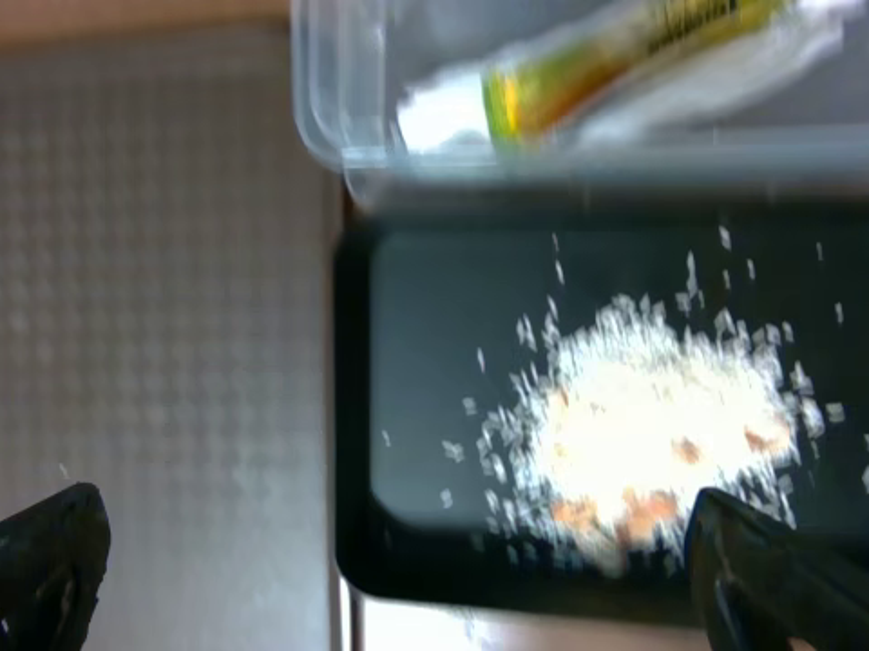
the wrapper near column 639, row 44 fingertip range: 23.4 centimetres
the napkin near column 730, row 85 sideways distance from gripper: right: 14.8 centimetres
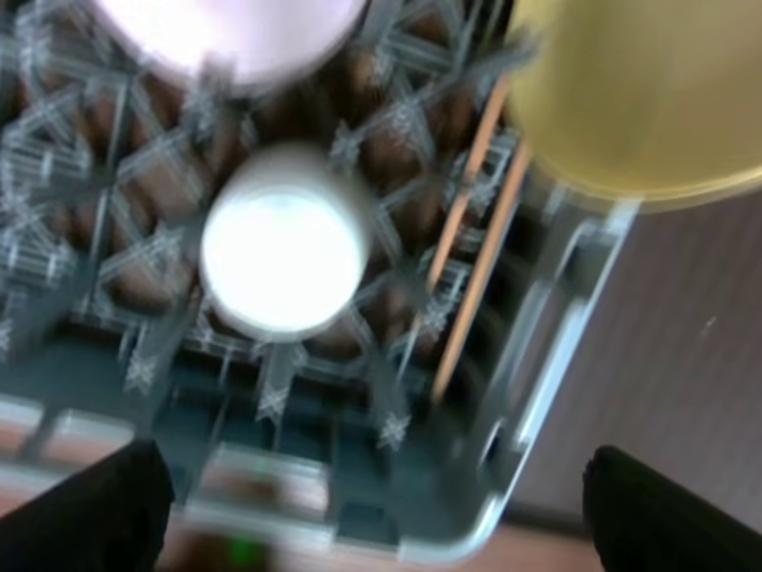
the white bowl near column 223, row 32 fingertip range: 16.2 centimetres
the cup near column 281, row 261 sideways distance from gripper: left: 3.2 centimetres
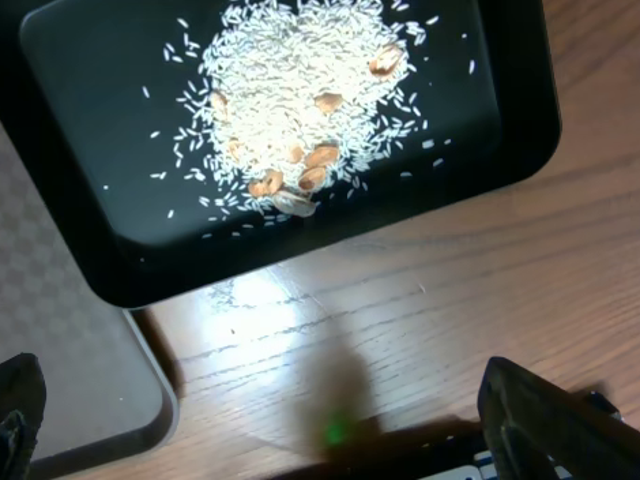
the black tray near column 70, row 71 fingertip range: 23.4 centimetres
